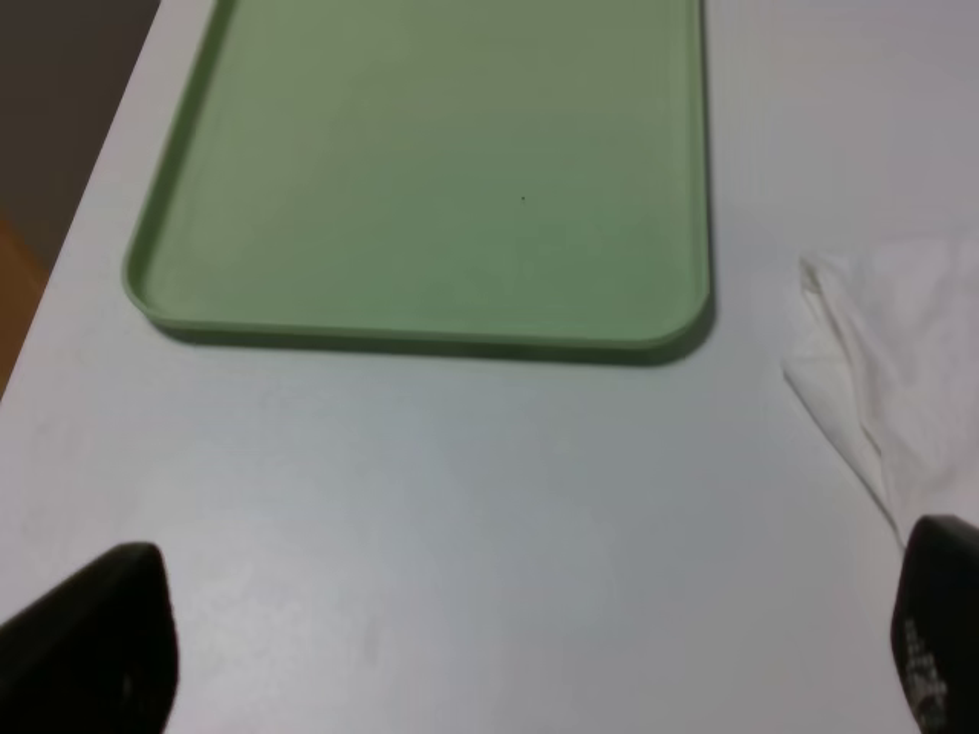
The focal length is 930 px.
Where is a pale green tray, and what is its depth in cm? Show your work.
Location: (430, 168)
Edges: (155, 181), (709, 181)
Apparent size = 709 - 155 = 554 px
Actual size ~ 25.8 cm
Depth = focal length * actual size / apparent size = 930 * 25.8 / 554 = 43.3 cm
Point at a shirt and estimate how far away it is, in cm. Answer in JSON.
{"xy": [903, 381], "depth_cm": 35.8}
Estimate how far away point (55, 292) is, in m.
0.42
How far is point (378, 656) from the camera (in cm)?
31.0
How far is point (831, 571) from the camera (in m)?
0.32
